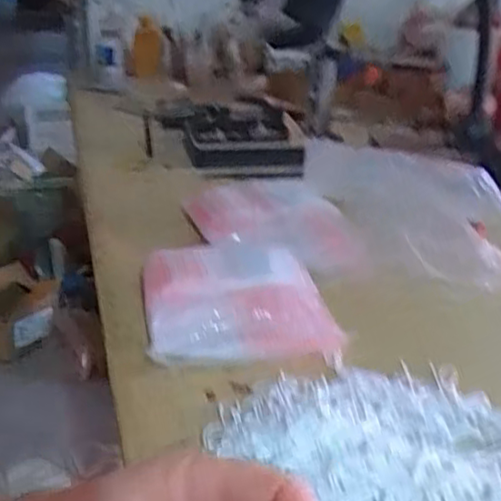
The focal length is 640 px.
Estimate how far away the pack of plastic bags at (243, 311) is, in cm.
61.5
